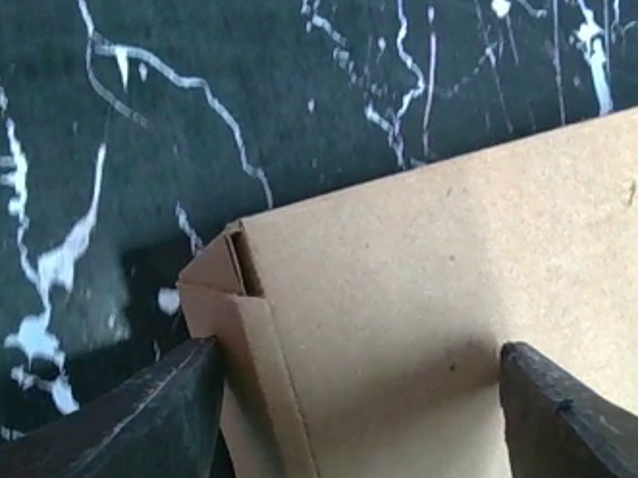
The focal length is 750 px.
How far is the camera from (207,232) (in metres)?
0.188

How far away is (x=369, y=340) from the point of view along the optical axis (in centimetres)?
13.8

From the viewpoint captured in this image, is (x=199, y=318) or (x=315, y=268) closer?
(x=315, y=268)

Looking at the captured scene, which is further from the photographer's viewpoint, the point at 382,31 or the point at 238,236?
the point at 382,31

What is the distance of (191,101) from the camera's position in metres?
0.190

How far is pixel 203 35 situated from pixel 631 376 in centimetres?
13.2

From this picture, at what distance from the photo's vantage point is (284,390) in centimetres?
13.3

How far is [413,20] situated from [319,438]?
134 millimetres

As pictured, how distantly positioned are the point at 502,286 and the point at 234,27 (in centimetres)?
9.9

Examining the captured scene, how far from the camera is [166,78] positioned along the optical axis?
189 millimetres

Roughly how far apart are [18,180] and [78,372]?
4.5 centimetres

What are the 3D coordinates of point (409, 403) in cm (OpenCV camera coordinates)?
(1.7, 3.1, 14.0)

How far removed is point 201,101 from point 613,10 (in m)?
0.150

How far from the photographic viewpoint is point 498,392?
14.8 cm

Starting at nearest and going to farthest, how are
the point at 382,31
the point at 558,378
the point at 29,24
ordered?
the point at 558,378 → the point at 29,24 → the point at 382,31

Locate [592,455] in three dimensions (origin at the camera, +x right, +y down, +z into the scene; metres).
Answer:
(0.034, 0.027, 0.090)

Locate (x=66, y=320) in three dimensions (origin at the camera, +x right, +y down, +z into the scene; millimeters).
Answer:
(-57, 19, 173)

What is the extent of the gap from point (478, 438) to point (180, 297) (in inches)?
2.84

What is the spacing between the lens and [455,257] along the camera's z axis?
147mm

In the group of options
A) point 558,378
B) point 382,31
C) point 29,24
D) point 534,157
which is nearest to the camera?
point 558,378

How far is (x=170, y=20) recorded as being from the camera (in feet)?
0.626

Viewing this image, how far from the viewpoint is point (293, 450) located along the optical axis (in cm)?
13.3
